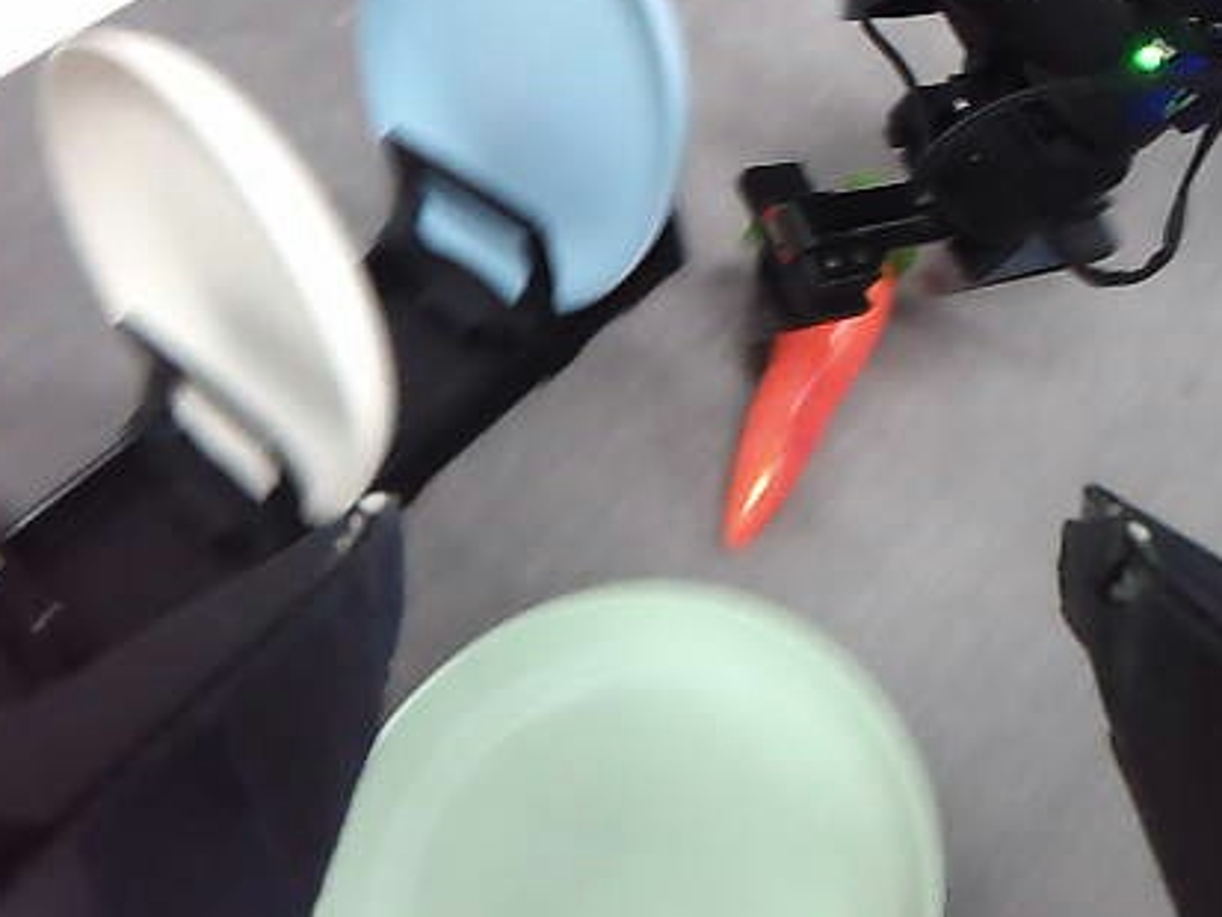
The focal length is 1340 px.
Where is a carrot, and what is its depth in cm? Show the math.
Position in the image: (818, 359)
Edges: (763, 379), (829, 418)
Apparent span = √((829 - 763)² + (418 - 379)²) = 77 px
True span ≈ 3.2 cm
Depth = focal length · true span / apparent span = 1340 · 3.2 / 77 = 55.7 cm
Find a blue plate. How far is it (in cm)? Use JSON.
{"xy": [522, 42], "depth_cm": 60.1}
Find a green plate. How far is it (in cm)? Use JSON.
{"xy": [652, 779], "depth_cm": 47.3}
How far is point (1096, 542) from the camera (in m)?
0.126
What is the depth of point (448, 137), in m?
0.626
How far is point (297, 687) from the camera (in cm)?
10.6
